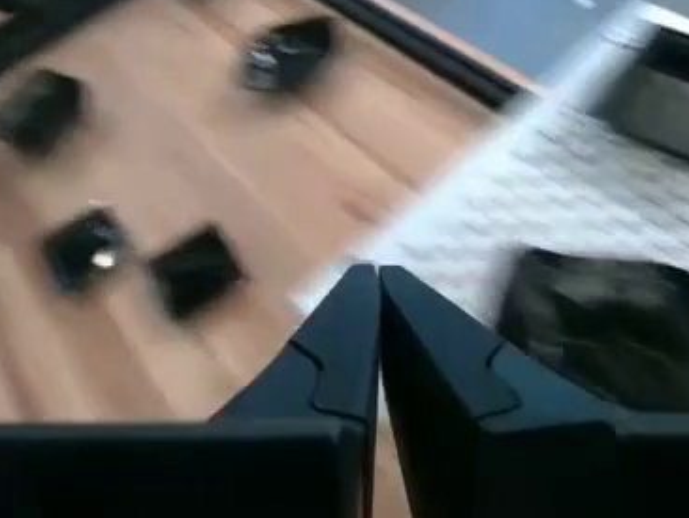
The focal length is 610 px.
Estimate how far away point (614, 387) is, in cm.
19.0
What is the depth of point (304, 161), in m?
0.490
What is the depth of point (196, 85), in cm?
57.3
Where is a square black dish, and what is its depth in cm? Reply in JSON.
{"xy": [85, 245], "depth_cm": 47.2}
